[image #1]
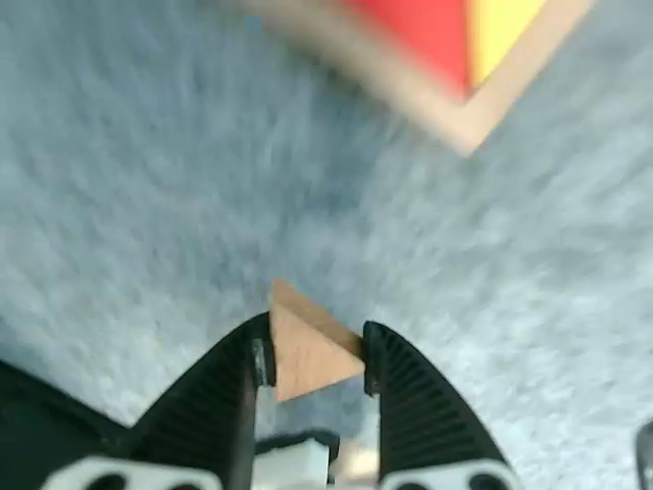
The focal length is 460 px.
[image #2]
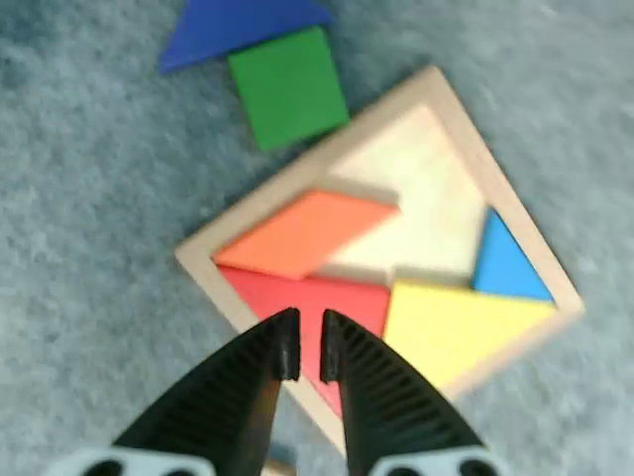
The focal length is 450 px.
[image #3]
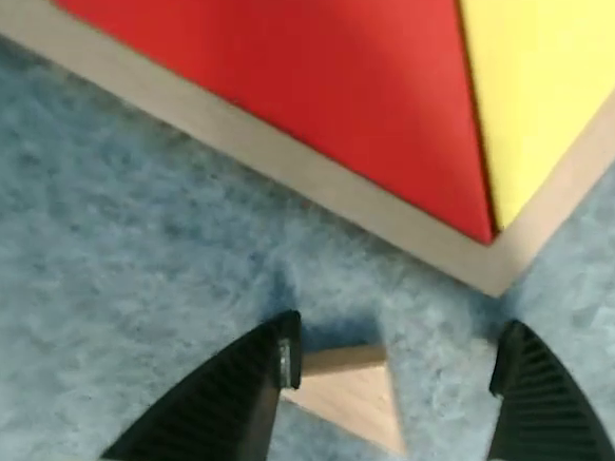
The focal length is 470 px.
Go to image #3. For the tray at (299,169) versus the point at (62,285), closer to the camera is the tray at (299,169).
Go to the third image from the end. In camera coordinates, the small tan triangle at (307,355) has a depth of 115 mm.
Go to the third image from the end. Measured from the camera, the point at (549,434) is 183 mm away.
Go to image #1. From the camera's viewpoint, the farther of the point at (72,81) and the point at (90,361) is the point at (90,361).
